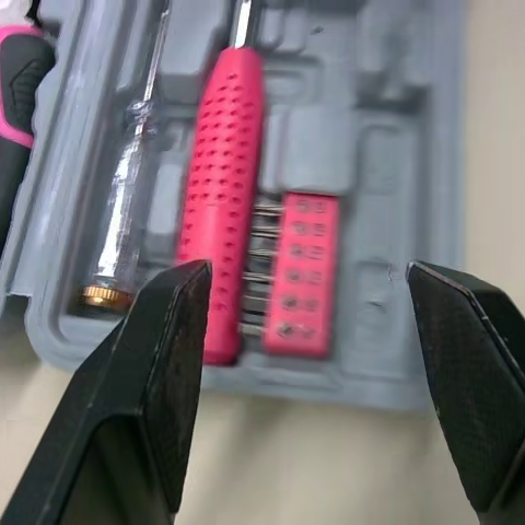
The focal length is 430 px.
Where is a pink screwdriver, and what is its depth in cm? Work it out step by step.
Position in the image: (222, 177)
Edge pixels: (188, 178), (255, 184)
Size in the image = √((255 - 188)² + (184 - 178)²) = 67 px
True size ≈ 2.0 cm
Distance = focal length × true size / size in the image = 430 × 2.0 / 67 = 12.8 cm
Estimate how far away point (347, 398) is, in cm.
11.2
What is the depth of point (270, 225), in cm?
12.9
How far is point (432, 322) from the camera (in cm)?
10.2
